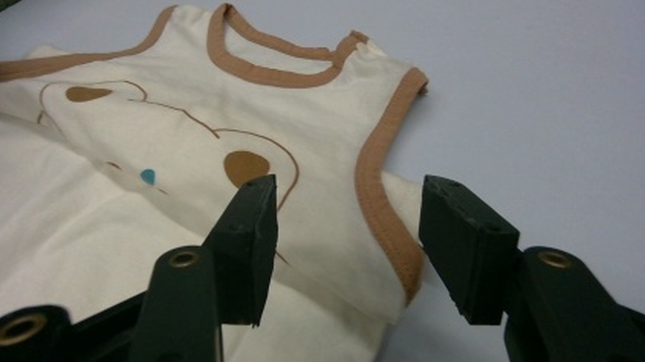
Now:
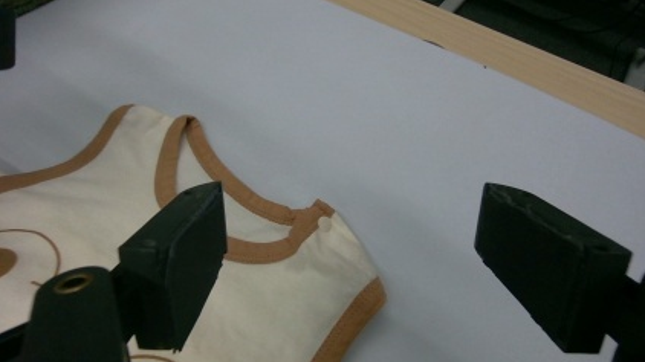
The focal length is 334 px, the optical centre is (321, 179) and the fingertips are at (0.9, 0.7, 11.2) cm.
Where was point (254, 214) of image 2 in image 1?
[299, 58]
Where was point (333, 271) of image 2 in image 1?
[378, 70]
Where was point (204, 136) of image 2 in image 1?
[242, 18]
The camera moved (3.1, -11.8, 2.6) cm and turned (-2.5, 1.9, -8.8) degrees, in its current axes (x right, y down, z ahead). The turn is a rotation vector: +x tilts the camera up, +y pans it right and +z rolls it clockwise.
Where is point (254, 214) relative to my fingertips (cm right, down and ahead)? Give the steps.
Same point in image 1: (299, 58)
Lens distortion: small
Without the rotation = (299, 58) rotated by (2.5, -1.9, 8.8) degrees = (308, 38)
Disparity in y = 38 - 214 = -176 px
Pixels from centre = 38 - 179 = -141 px
Depth = (focal length * move down - pixels from centre * move ahead) / disparity = (334 * (-11.8) - (-141) * 2.6) / (-176) = (-3941.2 - (-366.6)) / (-176) = -3574.6 / (-176) = 20.3 cm
Right of the camera = (x - centre x) * depth / focal length = (254 - 321) * 20.3 / 334 = -4.1 cm
Down from the camera = (y - centre y) * depth / focal length = (214 - 179) * 20.3 / 334 = 2.1 cm
From the fingertips = (right, down, depth) - fingertips = (-4.1, 2.1, 20.3) - (0.9, 0.7, 11.2) = (-5.0, 1.4, 9.1) cm
Would the fingertips close on that exact spot? no
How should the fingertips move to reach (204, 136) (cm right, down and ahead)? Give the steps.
Same point in image 1: (242, 18)
Lens distortion: small
Without the rotation = (242, 18) rotated by (2.5, -1.9, 8.8) degrees = (256, -13)
Disparity in y = -13 - 136 = -149 px
Pixels from centre = -13 - 179 = -192 px
Depth = (focal length * move down - pixels from centre * move ahead) / disparity = (334 * (-11.8) - (-192) * 2.6) / (-149) = (-3941.2 - (-499.2)) / (-149) = -3442 / (-149) = 23.1 cm
Right of the camera = (x - centre x) * depth / focal length = (204 - 321) * 23.1 / 334 = -8.1 cm
Down from the camera = (y - centre y) * depth / focal length = (136 - 179) * 23.1 / 334 = -3.0 cm
From the fingertips = (right, down, depth) - fingertips = (-8.1, -3.0, 23.1) - (0.9, 0.7, 11.2) = (-9.0, -3.7, 11.9) cm
Would the fingertips close on that exact spot? no
